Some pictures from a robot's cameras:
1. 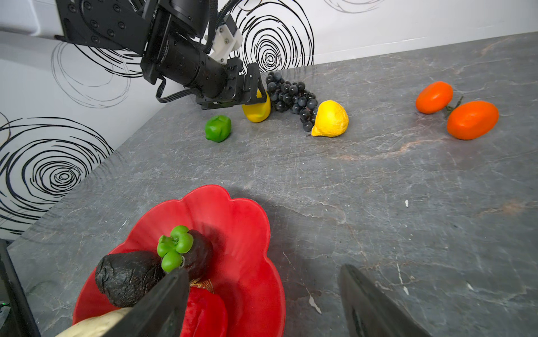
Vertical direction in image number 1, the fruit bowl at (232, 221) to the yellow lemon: up.
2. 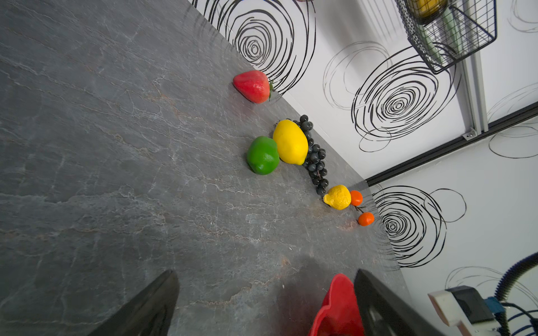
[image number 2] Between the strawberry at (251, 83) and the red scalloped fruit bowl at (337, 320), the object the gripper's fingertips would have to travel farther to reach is the strawberry.
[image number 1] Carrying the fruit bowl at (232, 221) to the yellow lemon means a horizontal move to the right in the frame.
